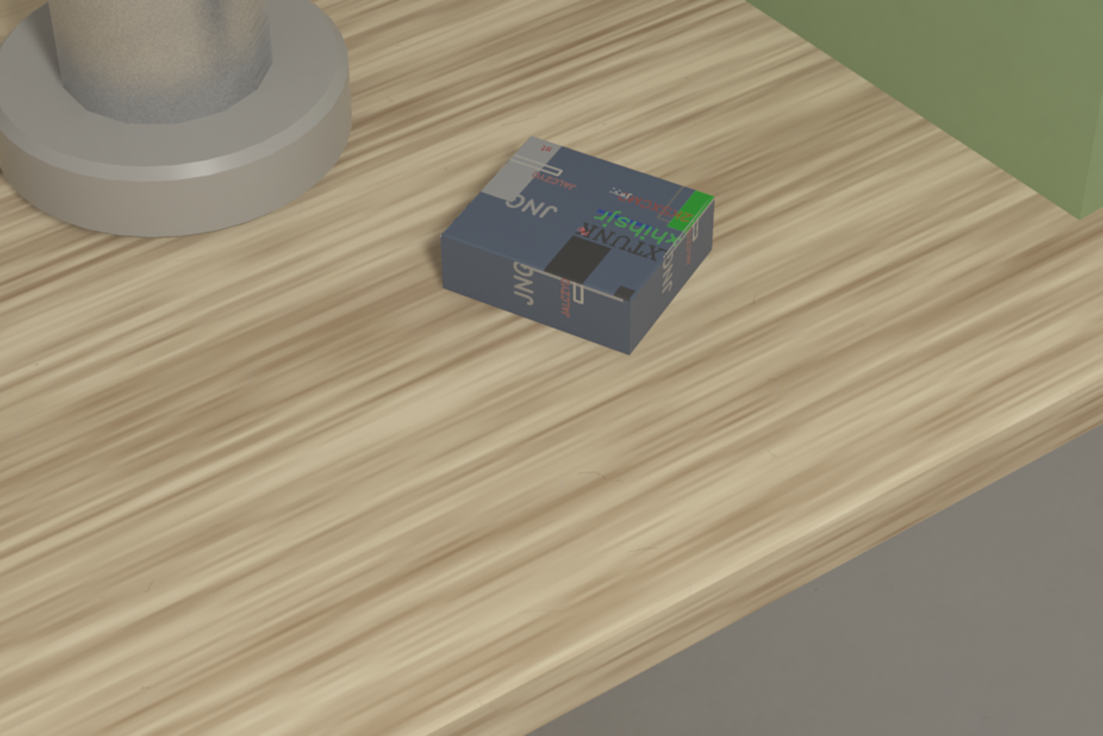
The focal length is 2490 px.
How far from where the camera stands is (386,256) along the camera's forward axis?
0.953m

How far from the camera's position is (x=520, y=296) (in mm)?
919

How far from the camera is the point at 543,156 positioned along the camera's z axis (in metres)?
0.954

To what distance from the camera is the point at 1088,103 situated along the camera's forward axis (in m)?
0.935

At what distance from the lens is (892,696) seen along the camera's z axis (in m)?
1.821

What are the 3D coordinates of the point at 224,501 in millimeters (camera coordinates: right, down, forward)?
(-113, 46, 857)

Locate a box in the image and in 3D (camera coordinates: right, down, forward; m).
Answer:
[578,244], at (0.010, -0.045, 0.915)

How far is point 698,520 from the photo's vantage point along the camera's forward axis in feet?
2.787

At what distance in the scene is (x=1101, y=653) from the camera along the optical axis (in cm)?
185.1

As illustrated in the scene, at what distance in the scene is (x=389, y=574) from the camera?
0.831 meters

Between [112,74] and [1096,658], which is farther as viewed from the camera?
[1096,658]

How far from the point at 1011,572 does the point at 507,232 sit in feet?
3.537

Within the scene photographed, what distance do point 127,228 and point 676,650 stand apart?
27.7cm

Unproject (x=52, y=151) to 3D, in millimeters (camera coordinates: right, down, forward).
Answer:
(-190, -82, 946)

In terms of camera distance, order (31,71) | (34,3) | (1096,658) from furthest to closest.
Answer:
(1096,658), (34,3), (31,71)

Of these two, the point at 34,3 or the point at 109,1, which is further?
the point at 34,3

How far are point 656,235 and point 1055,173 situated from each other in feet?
0.547

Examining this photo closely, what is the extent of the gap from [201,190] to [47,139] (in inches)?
2.49
